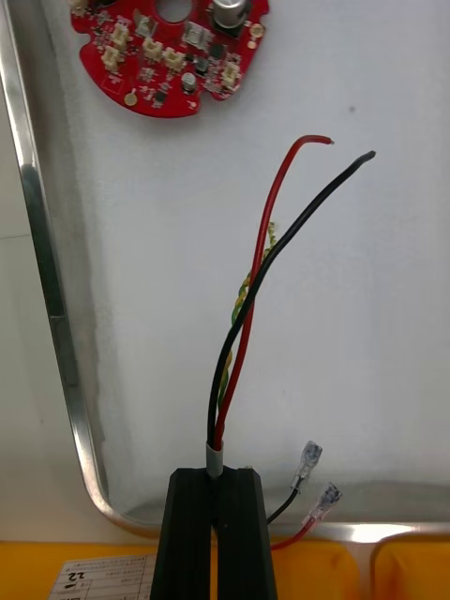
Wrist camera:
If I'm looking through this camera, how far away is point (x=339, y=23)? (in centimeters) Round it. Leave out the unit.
18
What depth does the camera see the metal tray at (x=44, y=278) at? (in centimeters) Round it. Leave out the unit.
20
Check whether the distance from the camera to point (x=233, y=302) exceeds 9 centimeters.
Yes
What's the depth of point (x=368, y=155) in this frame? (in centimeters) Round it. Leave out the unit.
18
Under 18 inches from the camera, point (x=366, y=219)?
Yes
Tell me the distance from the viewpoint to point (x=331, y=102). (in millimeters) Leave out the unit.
184
